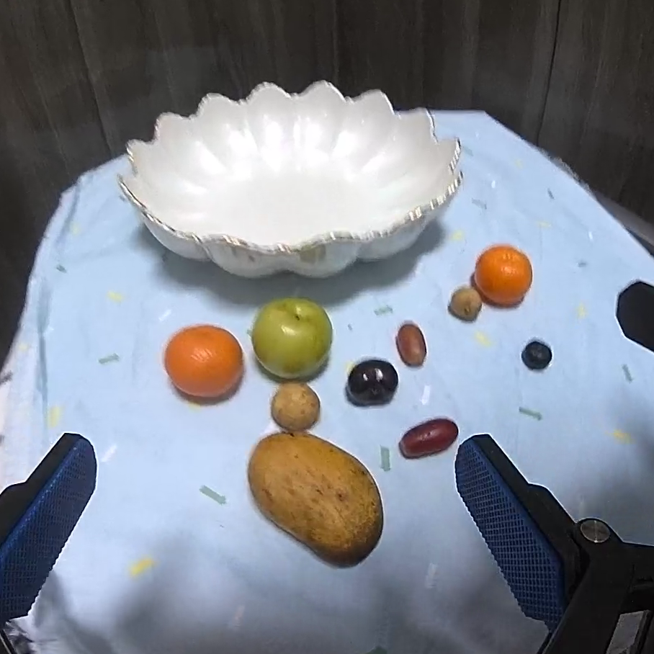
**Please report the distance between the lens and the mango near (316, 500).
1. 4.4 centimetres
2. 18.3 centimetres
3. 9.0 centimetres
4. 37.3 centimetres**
2

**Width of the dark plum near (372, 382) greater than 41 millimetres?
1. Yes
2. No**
2

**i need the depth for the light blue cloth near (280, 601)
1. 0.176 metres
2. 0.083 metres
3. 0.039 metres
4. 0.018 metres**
1

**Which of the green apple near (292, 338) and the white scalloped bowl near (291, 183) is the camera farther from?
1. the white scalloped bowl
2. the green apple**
1

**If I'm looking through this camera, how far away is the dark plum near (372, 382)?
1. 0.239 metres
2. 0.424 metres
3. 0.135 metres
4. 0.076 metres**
1

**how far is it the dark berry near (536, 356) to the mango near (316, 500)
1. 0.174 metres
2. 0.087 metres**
1

